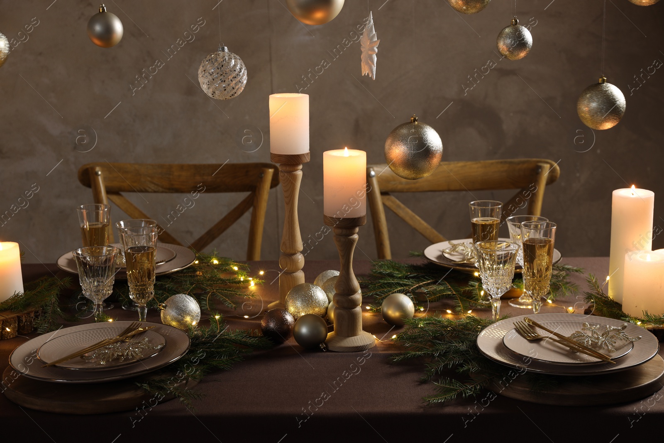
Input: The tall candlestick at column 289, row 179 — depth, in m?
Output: Approx. 1.7 metres
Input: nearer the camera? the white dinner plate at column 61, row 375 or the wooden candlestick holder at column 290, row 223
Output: The white dinner plate
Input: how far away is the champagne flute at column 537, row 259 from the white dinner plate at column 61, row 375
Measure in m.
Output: Approx. 0.7 metres
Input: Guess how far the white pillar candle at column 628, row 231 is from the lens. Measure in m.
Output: Approx. 1.6 metres
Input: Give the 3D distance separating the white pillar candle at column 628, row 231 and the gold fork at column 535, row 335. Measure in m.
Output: Approx. 0.3 metres
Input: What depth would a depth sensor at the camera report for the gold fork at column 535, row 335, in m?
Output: Approx. 1.4 metres
